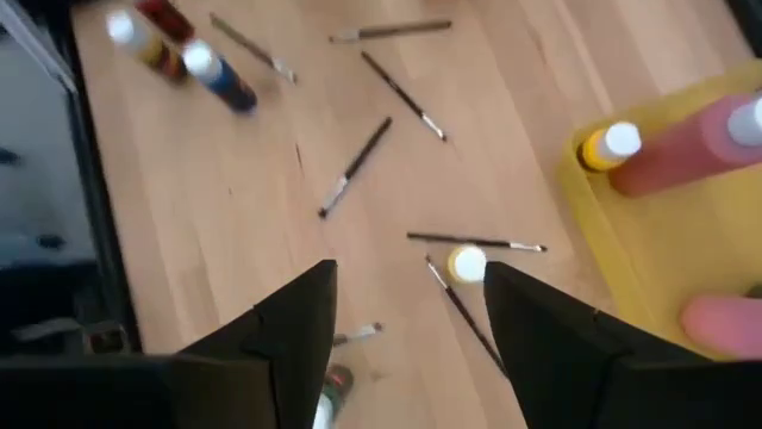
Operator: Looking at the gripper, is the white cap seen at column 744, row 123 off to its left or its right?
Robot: Right
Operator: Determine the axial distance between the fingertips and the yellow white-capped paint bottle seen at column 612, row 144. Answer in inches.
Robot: 8.0 inches
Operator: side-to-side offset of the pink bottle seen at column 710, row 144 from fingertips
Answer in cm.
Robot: 21.1 centimeters right
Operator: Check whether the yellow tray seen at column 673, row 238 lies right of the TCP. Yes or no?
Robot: Yes
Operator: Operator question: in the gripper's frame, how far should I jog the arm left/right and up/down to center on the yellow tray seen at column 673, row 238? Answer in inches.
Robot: 11.0 inches right and 4.0 inches down
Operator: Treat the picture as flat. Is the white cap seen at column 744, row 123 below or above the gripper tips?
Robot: Above
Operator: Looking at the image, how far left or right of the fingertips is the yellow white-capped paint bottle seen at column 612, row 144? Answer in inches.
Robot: 6.7 inches right
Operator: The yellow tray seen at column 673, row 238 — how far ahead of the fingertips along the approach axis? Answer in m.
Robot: 0.248 meters
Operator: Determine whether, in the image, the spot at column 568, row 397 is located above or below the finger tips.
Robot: Below
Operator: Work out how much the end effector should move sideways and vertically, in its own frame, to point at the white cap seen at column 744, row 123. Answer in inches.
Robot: 8.5 inches right and 0.9 inches up
